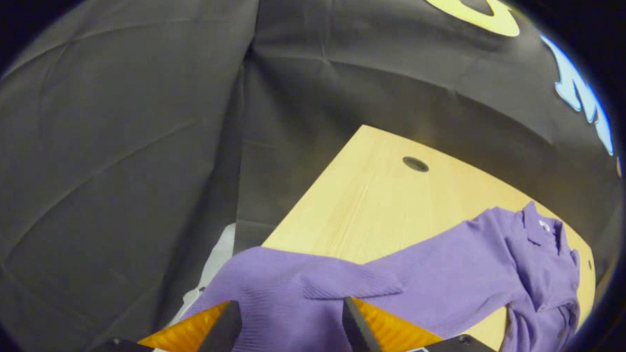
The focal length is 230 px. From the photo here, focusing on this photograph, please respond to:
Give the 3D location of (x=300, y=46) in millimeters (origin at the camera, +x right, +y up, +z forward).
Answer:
(-25, 472, 596)

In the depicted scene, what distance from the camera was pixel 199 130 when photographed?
59.1 centimetres

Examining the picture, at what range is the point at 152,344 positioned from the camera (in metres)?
0.052

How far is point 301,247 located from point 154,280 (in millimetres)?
628

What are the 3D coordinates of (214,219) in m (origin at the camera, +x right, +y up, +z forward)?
(-0.396, -0.192, 0.816)

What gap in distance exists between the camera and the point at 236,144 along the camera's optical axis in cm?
81.8

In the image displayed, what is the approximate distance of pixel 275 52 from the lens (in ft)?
2.075

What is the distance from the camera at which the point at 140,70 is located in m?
0.343

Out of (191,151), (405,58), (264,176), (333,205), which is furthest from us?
(264,176)

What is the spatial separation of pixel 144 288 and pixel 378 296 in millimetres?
691

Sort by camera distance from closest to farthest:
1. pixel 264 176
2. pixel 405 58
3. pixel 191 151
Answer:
pixel 405 58
pixel 191 151
pixel 264 176

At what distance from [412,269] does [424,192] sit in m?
0.191

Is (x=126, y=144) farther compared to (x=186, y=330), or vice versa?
(x=126, y=144)

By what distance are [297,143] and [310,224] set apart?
0.552m

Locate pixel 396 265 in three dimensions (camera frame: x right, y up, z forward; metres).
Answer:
(0.089, -0.101, 0.201)

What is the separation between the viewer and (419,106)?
1.715ft

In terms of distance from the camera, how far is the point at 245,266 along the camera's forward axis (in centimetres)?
17.4

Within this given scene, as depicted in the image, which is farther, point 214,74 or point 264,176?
point 264,176

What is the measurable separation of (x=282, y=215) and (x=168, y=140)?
600mm

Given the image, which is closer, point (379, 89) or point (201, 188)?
point (379, 89)

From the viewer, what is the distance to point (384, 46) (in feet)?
1.619

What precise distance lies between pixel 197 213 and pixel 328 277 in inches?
26.48

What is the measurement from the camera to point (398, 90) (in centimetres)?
53.4
